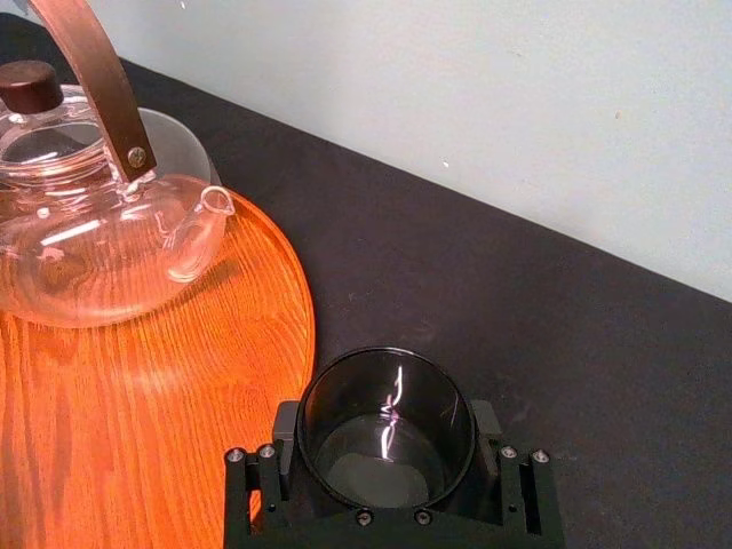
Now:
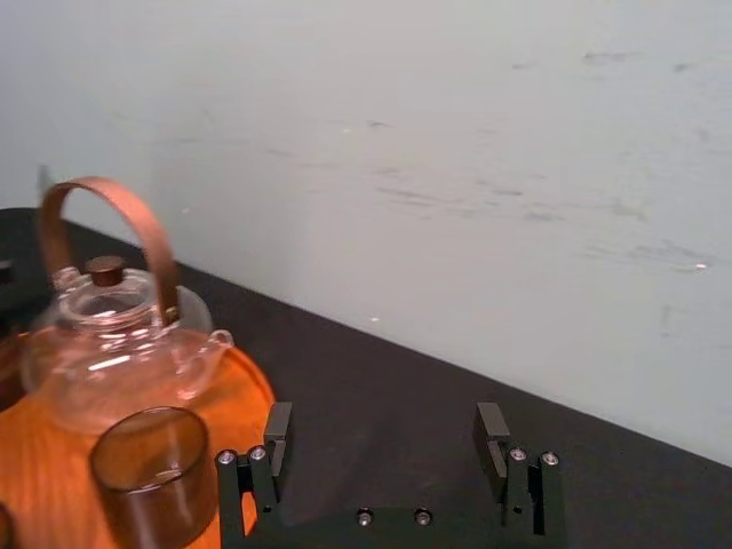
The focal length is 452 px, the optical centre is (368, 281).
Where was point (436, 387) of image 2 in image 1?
[530, 264]
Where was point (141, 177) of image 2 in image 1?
out of view
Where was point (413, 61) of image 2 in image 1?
out of view
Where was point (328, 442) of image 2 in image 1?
[381, 341]
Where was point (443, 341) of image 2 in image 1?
[542, 198]
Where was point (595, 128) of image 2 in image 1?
out of view
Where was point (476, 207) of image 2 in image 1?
out of view
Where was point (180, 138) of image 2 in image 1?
out of view
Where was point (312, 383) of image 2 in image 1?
[359, 254]
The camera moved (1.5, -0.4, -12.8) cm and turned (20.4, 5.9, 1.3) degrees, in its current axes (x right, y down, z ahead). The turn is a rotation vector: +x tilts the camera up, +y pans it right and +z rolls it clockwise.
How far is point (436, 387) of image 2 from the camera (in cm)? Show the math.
Match in image 1: (530, 264)
Lens distortion: small
With the camera's turn undone = (530, 264) rotated by (-20.4, -5.9, -1.3) degrees = (487, 425)
Disparity in x = 487 - 436 = 51 px
Pixels from centre = 487 - 368 = 119 px
Depth = (focal length * move right - pixels from centre * move ahead) / disparity = (452 * 1.5 - 119 * (-12.8)) / 51 = (678 - (-1523.2)) / 51 = 2201.2 / 51 = 43.2 cm
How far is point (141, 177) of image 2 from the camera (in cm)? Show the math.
Match in image 1: out of view, so can't triangulate
Depth by eye: about 64.2 cm
